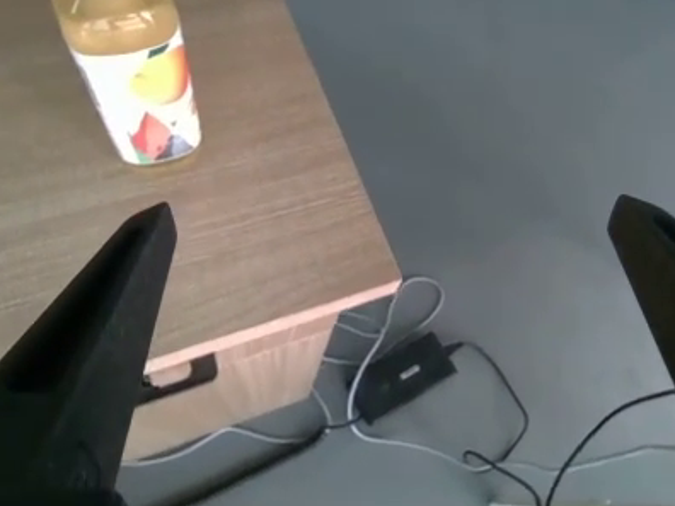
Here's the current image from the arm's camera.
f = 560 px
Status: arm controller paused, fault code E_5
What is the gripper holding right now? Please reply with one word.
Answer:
Nothing
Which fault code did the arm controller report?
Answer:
Fault code E_5
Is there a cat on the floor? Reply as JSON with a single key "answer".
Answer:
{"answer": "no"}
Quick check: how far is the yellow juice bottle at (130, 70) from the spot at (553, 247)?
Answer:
116.0 cm
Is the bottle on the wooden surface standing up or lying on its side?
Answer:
The bottle is standing upright.
